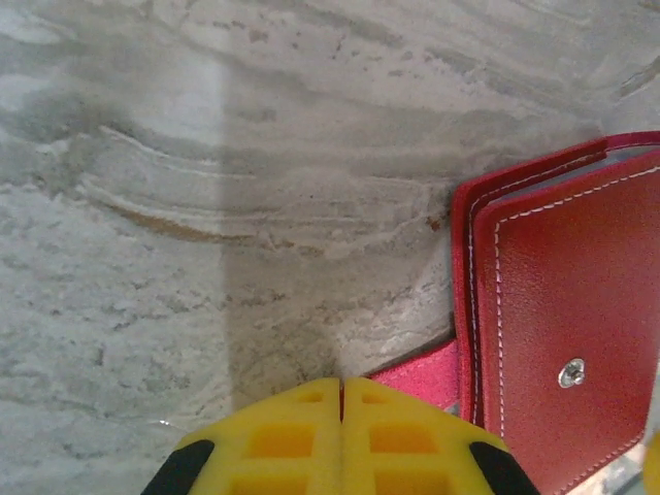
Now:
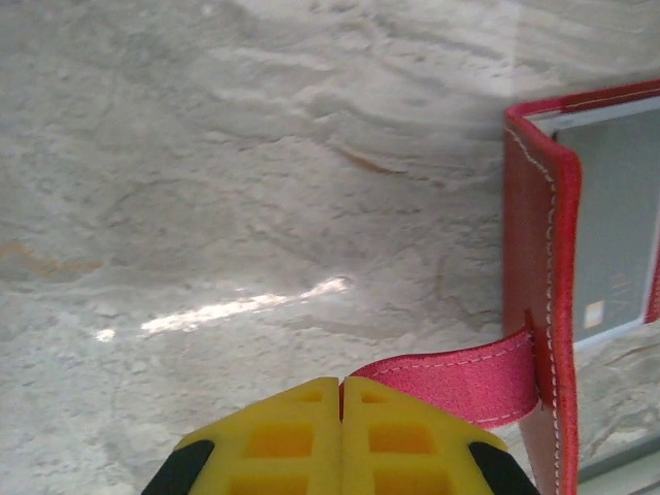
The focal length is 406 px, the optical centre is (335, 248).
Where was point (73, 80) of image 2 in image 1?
out of view
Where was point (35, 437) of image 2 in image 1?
out of view
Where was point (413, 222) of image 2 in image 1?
[274, 315]
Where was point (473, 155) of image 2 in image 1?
[368, 199]
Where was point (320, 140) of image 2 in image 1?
[58, 188]
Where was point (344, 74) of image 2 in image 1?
[96, 56]
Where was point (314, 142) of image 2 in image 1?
[42, 193]
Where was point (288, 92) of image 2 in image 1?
out of view
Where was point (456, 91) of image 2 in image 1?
[330, 95]
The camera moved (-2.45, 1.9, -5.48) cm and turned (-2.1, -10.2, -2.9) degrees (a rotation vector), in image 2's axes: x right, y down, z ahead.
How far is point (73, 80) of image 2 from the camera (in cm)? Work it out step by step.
Match in image 1: out of view, so can't triangulate
Depth by eye ≈ 9.6 cm
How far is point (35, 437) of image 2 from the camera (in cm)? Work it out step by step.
Match in image 1: out of view, so can't triangulate
Depth by eye ≈ 12.2 cm
